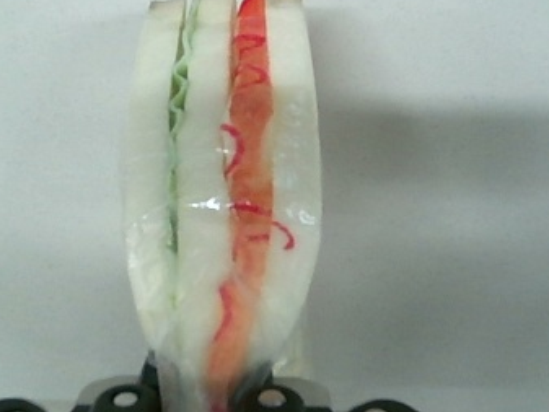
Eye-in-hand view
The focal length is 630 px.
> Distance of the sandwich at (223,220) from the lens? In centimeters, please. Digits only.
14.3
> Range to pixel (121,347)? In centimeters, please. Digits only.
28.5
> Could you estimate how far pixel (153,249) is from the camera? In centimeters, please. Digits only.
14.6
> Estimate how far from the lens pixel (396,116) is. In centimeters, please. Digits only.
24.2
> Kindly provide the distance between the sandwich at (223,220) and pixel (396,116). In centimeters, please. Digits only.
12.1
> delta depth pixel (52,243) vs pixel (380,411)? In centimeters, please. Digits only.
15.5
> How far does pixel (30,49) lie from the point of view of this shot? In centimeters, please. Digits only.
24.2
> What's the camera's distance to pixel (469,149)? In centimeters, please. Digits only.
24.5
